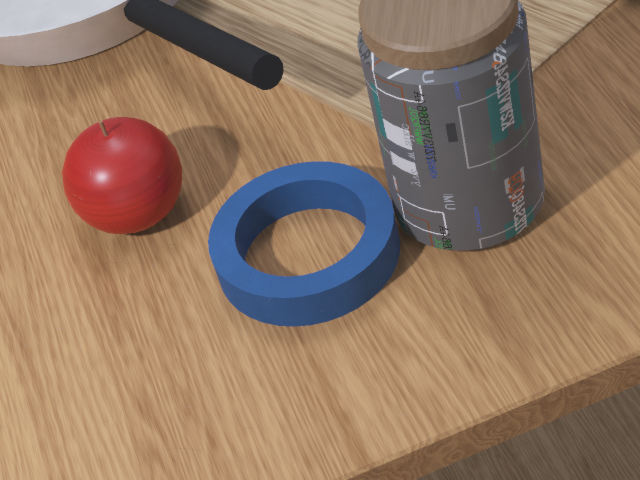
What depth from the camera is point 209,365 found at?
2.437 feet

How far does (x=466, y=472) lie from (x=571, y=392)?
0.962 meters

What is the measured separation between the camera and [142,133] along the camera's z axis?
2.612ft

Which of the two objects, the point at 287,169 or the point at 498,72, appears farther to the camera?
the point at 287,169

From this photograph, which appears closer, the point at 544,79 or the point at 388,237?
the point at 388,237

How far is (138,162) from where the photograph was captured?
2.576 feet

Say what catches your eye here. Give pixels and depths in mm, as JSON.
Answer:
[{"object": "jar", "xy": [454, 117], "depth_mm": 687}]

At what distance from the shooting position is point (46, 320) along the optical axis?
0.791 meters

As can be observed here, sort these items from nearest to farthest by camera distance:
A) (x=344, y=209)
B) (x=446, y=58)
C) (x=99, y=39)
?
(x=446, y=58) → (x=344, y=209) → (x=99, y=39)

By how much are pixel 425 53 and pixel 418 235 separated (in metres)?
0.134

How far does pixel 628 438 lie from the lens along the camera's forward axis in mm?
1622

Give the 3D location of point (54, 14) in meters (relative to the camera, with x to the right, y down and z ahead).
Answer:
(-0.195, -0.166, 1.000)

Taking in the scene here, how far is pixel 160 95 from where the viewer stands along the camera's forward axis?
36.16 inches

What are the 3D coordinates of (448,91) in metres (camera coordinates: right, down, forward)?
(0.064, -0.074, 0.675)

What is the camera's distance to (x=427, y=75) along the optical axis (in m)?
0.674

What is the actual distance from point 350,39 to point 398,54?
25.0cm

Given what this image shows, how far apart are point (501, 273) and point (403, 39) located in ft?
0.500

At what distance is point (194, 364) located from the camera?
745 mm
